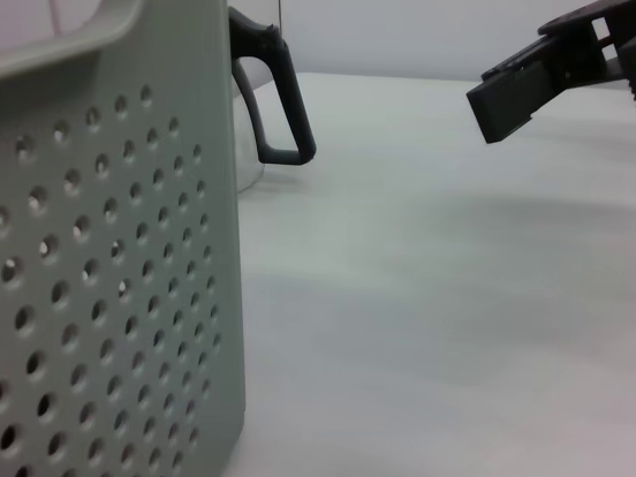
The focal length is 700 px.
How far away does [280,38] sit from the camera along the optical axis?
1.458 ft

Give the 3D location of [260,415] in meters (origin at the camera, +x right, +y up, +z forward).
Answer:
(-0.022, -0.069, 0.274)

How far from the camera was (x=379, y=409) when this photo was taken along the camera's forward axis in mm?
275

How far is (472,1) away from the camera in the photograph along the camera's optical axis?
75.9 cm

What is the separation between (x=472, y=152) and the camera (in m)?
0.550

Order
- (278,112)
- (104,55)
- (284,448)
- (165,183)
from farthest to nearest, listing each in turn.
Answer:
(278,112), (284,448), (165,183), (104,55)

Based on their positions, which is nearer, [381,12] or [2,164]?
[2,164]

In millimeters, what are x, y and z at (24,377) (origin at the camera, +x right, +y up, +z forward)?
(-56, -27, 134)

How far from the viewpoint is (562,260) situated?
383mm

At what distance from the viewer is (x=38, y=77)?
0.128m

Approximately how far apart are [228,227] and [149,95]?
6.0 cm

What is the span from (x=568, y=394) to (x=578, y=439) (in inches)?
1.01

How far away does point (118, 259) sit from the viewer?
0.525 feet

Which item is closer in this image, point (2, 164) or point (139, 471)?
point (2, 164)

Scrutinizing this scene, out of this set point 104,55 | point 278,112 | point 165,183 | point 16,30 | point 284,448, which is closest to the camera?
point 104,55

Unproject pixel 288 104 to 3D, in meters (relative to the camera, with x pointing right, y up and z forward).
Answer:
(-0.019, 0.088, 0.458)

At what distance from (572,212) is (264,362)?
0.777ft

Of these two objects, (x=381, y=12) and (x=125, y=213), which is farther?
(x=381, y=12)

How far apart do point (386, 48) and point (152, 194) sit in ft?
2.241

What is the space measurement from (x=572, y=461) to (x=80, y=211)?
0.192 meters

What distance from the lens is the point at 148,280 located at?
0.568 ft

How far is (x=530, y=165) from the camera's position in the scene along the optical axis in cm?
51.9

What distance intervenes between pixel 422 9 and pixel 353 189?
14.81 inches
